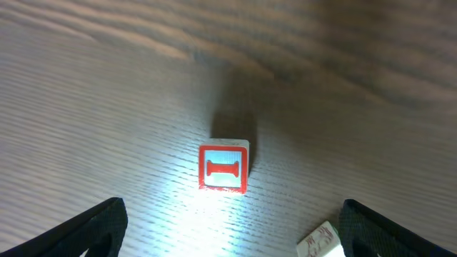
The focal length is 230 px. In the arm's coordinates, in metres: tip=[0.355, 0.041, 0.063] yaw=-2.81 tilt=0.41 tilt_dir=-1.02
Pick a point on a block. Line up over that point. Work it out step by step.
Block: pixel (223, 153)
Where the gripper would land: (235, 181)
Error right in the picture ≈ -0.007 m
Error up in the picture ≈ 0.016 m
Picture right, in the arm's axes = (cos(yaw), sin(yaw)) = (cos(-2.81), sin(-2.81)) = (-0.946, -0.326)
Picture up, in the arm's axes = (-sin(yaw), cos(yaw)) = (0.326, -0.946)
Move = error right · picture right + error up · picture up = -0.007 · (-0.946, -0.326) + 0.016 · (0.326, -0.946) = (0.012, -0.013) m
Target = tip + move = (0.355, 0.041) + (0.012, -0.013) = (0.367, 0.028) m
Length of the move = √(0.012² + (-0.013)²) = 0.018 m
Lined up already (within 0.02 m)? 0.018 < 0.02, so yes
